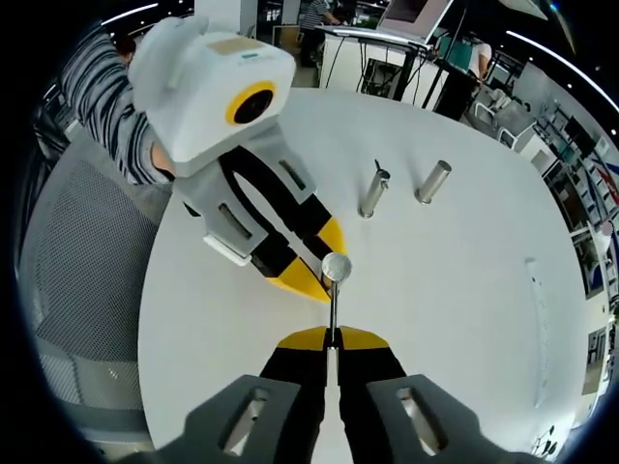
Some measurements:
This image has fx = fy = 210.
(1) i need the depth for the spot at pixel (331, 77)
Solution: Around 146.6 centimeters.
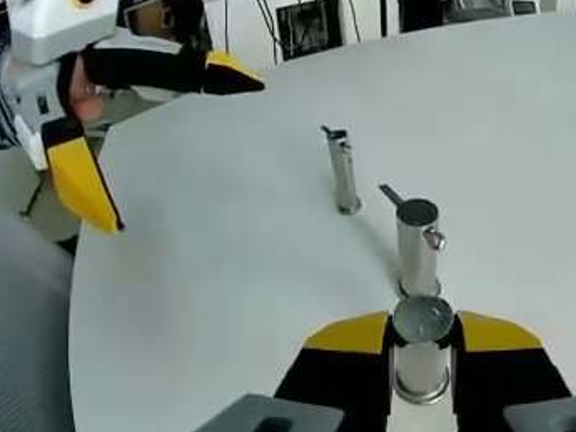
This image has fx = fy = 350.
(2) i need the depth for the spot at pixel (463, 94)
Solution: Around 35.2 centimeters.
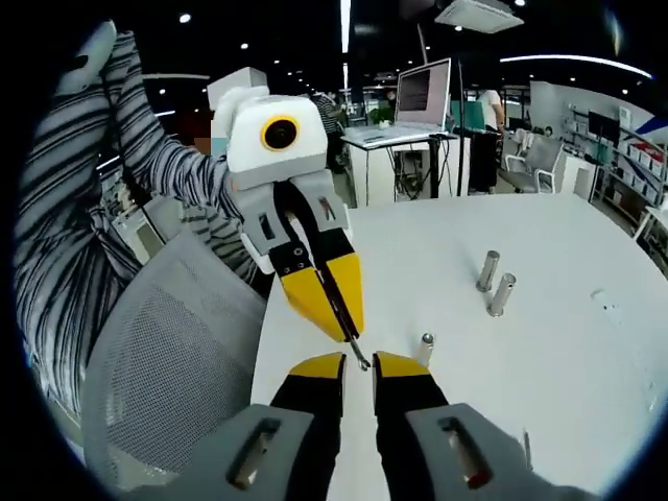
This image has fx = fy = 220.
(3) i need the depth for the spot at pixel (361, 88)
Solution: Around 388.6 centimeters.
